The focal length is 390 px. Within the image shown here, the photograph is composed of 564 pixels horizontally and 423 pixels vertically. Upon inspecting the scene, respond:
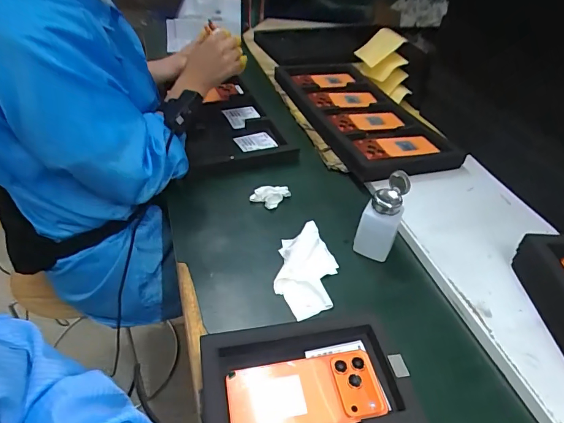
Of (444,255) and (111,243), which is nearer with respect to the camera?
(444,255)

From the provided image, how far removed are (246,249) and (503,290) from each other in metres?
0.37

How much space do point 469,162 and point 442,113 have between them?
0.754 feet

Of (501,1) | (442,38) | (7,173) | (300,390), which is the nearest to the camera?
(300,390)

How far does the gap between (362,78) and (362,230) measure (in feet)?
1.67

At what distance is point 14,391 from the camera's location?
0.845ft

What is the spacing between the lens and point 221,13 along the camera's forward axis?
1100 mm

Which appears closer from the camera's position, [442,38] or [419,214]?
[419,214]

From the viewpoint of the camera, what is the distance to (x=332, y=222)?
2.097ft

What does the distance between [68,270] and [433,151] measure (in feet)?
2.31

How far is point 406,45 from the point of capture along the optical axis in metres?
0.93

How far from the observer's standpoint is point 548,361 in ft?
1.52

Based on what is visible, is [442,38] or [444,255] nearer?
[444,255]

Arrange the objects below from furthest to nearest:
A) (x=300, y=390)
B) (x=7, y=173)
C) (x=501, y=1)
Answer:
1. (x=501, y=1)
2. (x=7, y=173)
3. (x=300, y=390)

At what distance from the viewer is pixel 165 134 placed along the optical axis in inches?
23.45

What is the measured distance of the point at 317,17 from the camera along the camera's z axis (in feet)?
4.17

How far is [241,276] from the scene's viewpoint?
552 millimetres

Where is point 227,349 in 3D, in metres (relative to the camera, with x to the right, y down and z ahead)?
(-0.062, 0.155, 0.442)

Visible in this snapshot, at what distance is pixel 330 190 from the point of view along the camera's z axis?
700 mm

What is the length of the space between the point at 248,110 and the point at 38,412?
2.219ft

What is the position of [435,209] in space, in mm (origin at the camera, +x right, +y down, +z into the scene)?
(256, -3, 656)

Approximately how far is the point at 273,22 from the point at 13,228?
840 millimetres

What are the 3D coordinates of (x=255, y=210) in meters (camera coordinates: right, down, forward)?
(-0.044, -0.002, 0.651)
